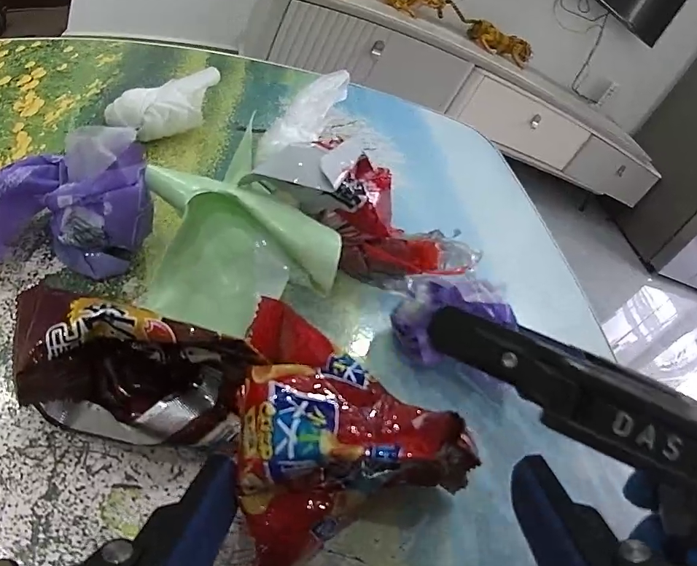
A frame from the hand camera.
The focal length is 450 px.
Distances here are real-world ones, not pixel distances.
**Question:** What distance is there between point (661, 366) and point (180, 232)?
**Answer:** Roughly 164.7 cm.

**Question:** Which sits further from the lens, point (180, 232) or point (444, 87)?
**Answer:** Point (444, 87).

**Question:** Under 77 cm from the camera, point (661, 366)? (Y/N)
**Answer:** N.

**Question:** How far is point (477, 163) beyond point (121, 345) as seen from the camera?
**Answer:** Roughly 26.1 cm.

